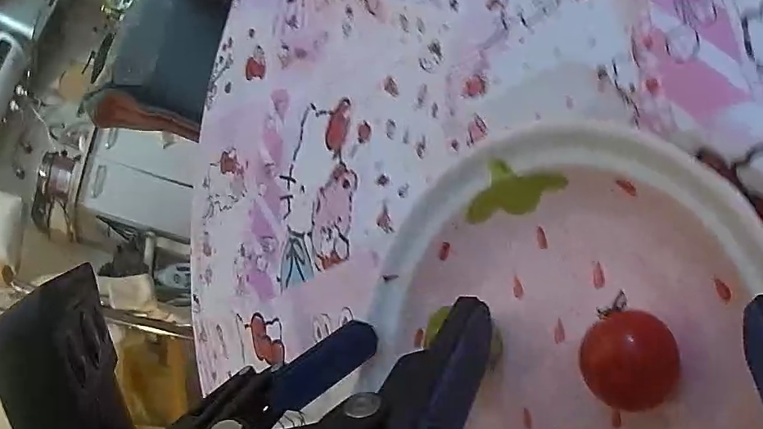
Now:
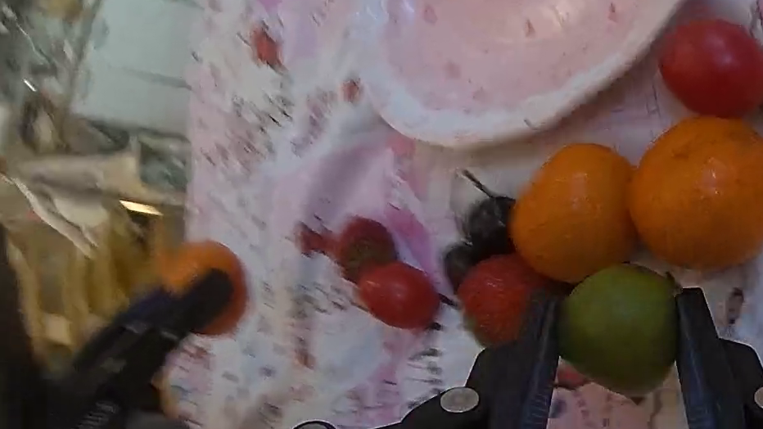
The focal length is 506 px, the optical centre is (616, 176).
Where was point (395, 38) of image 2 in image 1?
out of view
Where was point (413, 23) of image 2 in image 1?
hidden
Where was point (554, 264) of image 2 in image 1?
out of view
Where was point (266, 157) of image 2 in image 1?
out of view
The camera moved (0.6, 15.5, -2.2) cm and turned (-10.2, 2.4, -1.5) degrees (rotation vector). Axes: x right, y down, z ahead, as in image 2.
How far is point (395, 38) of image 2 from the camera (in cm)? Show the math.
In image 1: out of view, so can't triangulate
Depth: about 23.0 cm
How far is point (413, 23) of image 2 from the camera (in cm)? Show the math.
In image 1: hidden, so can't triangulate
Depth: about 23.7 cm
